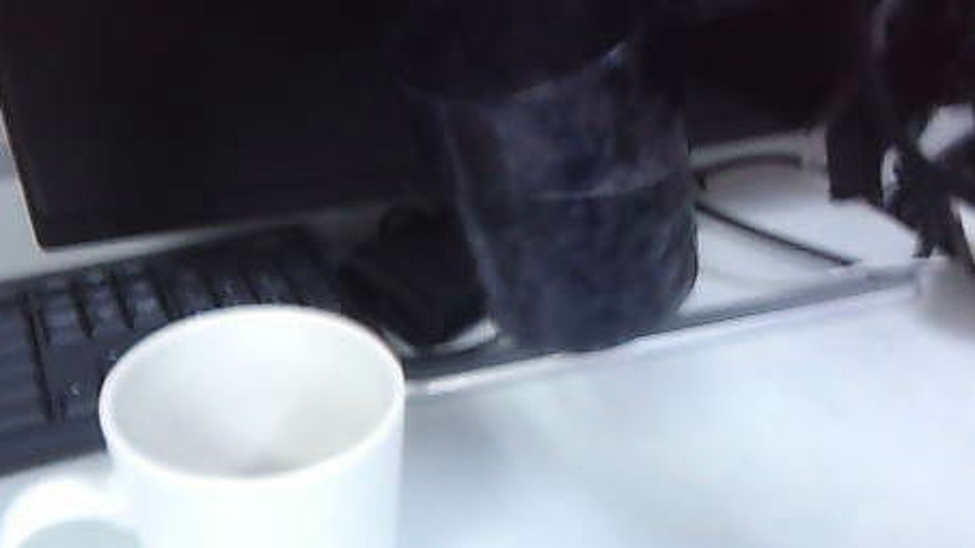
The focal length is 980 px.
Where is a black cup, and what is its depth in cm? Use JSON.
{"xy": [536, 57], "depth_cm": 26.4}
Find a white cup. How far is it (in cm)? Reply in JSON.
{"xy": [249, 419], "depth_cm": 32.9}
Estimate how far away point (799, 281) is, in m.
0.556
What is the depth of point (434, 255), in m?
0.513
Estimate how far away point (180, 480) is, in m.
0.252
